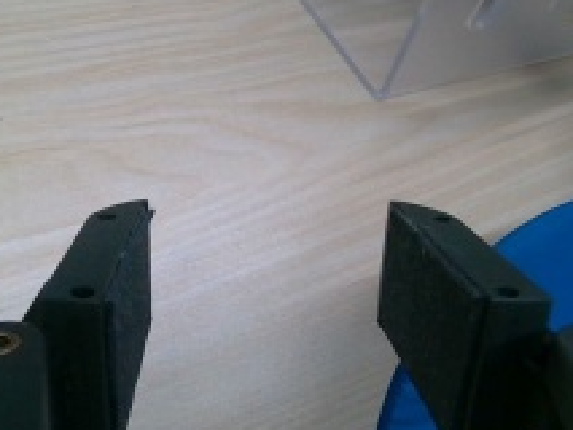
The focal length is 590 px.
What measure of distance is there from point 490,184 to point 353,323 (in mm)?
78

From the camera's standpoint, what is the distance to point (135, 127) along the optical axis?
18.3 centimetres

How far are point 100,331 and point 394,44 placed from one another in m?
0.191

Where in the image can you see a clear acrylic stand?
[410,20]

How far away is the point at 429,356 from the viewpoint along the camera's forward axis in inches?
3.67

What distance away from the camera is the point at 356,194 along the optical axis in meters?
0.188

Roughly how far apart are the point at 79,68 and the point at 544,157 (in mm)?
165

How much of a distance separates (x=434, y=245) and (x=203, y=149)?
0.106m

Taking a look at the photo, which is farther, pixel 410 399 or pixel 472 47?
pixel 472 47

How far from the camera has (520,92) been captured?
239mm

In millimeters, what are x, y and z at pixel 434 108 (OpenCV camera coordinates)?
(53, -38, 221)

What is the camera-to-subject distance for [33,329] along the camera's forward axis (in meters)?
0.072

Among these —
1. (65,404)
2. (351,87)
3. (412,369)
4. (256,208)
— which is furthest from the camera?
(351,87)

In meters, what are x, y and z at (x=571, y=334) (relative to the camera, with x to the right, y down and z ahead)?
(0.036, 0.015, 0.077)

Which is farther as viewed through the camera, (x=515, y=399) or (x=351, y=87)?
(x=351, y=87)

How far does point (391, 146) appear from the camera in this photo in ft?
0.670

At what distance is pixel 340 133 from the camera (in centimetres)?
20.2

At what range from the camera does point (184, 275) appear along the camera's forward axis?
0.156 m
